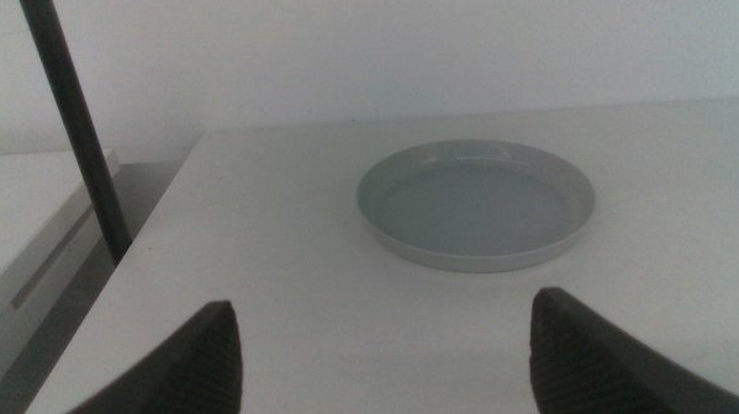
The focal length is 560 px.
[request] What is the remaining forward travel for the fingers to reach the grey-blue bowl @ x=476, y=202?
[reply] Roughly 325 millimeters ahead of the tips.
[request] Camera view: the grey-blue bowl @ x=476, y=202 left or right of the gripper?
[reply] My answer: right.
